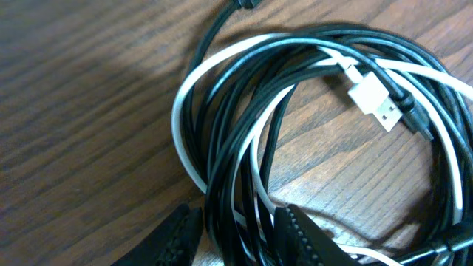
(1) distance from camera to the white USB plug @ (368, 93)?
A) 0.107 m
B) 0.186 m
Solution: A
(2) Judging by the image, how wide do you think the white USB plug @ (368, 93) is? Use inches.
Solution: 0.6 in
